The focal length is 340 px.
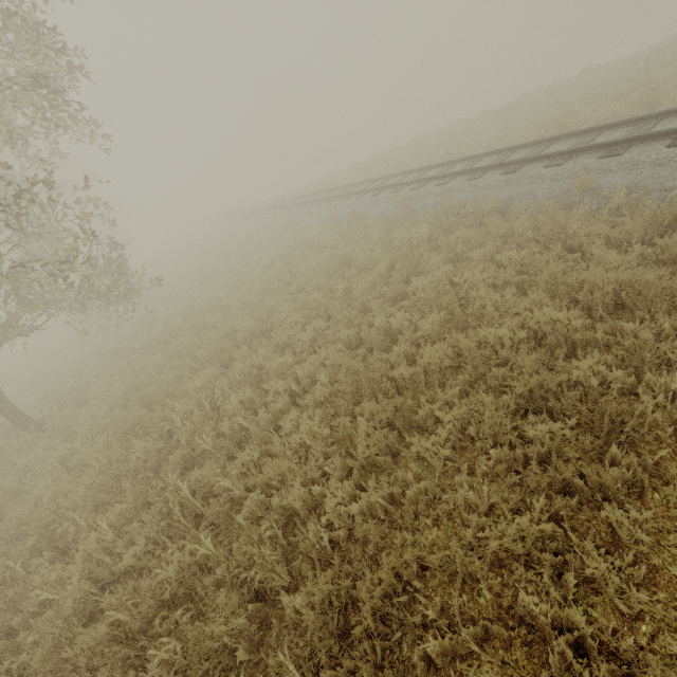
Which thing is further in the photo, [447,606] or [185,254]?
[185,254]

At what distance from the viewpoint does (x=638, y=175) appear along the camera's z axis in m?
6.86

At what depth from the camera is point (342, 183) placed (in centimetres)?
2350

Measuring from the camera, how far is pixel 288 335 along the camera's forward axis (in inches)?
302

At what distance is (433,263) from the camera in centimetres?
809

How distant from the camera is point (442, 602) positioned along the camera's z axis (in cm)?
313

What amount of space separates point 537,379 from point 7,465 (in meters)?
12.2

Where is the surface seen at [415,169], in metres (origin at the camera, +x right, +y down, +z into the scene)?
(3.31, -7.28, 14.61)

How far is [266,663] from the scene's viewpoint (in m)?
3.31

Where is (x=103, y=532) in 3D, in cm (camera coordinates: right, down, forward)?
(-345, 284, 496)

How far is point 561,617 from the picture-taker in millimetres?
2580

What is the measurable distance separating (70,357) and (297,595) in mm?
16616

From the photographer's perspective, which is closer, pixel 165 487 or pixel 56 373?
pixel 165 487

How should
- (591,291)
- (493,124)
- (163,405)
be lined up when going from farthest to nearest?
(493,124) > (163,405) > (591,291)

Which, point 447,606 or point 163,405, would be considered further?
point 163,405

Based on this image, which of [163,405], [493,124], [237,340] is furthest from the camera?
[493,124]

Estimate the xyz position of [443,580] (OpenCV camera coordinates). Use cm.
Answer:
(101, 232, 325)

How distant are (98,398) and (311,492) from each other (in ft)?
26.3
